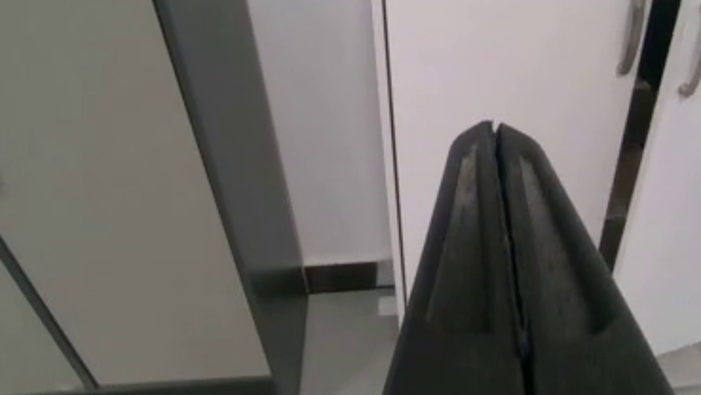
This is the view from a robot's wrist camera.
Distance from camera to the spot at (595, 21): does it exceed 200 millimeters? Yes
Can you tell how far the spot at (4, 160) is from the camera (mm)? Roughly 675 millimeters.
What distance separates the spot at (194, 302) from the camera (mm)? Approximately 820 millimeters.
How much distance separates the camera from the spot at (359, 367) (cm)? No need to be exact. Depth: 108 centimeters.
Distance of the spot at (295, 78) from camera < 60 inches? Yes
